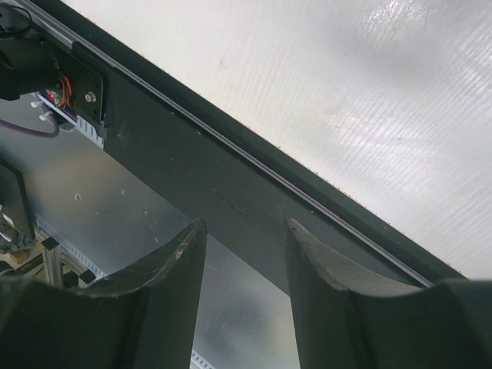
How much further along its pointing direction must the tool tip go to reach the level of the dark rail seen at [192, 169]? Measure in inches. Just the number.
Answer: 6.6
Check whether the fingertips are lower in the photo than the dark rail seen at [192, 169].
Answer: yes
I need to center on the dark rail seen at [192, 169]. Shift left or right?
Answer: left
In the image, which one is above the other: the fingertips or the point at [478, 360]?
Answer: the fingertips
